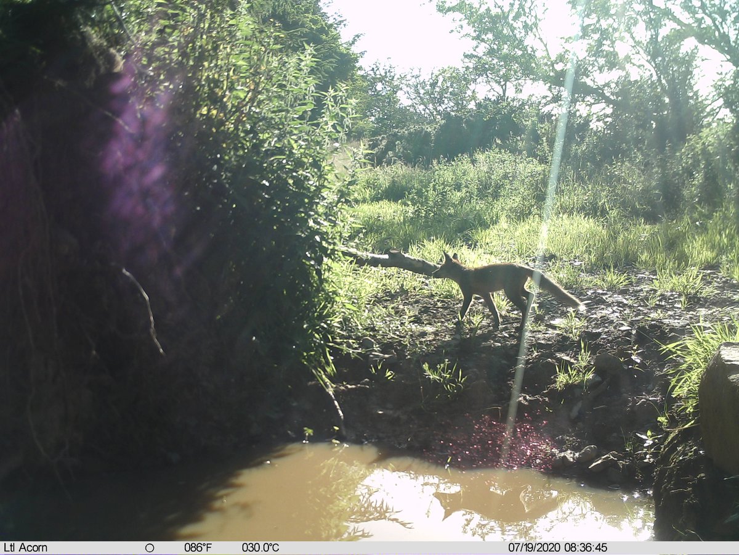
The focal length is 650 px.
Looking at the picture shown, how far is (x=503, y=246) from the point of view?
34.4 feet

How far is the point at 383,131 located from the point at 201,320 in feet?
96.4

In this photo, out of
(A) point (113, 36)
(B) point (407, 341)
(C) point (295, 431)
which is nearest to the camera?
(A) point (113, 36)

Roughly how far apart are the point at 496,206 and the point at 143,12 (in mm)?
9894

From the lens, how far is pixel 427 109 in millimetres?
37812

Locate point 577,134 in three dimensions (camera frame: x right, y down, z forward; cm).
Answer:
(683, -468, 2139)

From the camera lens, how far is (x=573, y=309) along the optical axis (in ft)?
23.7

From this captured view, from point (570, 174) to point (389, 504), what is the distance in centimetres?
1304

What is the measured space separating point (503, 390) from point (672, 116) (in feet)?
46.2

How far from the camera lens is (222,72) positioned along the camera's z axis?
5.35 metres

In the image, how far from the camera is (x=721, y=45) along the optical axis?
677 inches

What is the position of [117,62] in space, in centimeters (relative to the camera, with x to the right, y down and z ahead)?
(-184, -156, 474)

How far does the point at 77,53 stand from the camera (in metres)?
4.46

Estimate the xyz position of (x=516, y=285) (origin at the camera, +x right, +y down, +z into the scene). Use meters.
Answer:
(1.64, 0.09, 7.27)

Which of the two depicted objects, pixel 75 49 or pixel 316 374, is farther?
pixel 316 374

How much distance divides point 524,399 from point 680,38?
15967 millimetres

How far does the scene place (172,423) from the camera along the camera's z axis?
5.28 metres

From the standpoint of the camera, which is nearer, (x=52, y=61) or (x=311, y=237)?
(x=52, y=61)

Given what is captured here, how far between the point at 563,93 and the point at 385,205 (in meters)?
10.8

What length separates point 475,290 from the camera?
7.67 metres

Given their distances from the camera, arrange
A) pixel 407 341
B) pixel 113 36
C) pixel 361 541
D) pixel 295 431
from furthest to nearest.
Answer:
pixel 407 341 → pixel 295 431 → pixel 113 36 → pixel 361 541

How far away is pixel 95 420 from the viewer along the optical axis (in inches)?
192
